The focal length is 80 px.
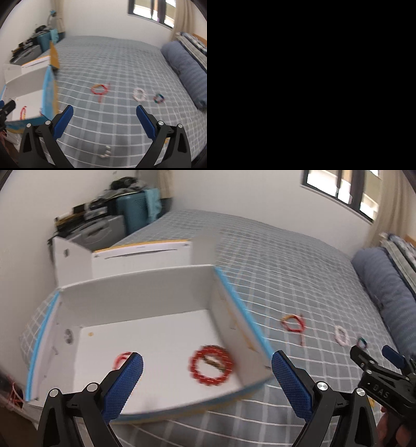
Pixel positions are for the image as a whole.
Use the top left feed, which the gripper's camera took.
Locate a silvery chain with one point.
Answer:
(106, 153)

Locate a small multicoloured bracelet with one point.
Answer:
(159,98)

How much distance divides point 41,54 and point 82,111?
94.8 cm

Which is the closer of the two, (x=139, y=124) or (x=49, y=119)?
(x=49, y=119)

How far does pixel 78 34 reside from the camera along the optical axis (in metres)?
1.031

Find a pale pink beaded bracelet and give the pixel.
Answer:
(139, 96)

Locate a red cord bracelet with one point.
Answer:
(99, 90)

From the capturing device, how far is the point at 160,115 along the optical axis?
0.840 ft

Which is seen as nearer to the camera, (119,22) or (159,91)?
(159,91)

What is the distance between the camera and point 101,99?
1.009 ft

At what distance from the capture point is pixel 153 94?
346 mm

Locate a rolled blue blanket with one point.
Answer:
(186, 69)

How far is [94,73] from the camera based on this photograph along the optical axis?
447 mm

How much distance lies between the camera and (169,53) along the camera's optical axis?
0.614 metres

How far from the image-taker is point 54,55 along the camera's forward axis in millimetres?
353

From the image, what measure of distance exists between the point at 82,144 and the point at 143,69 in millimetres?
564

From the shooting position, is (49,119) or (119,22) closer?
(49,119)

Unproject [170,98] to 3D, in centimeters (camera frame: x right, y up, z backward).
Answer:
(35.8, -7.7, -32.4)

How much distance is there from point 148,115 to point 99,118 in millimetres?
203

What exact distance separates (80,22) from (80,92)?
1.142 meters

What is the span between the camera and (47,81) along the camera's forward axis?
0.721ft

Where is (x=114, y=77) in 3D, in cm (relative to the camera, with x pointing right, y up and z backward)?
(4.8, 3.8, -43.2)
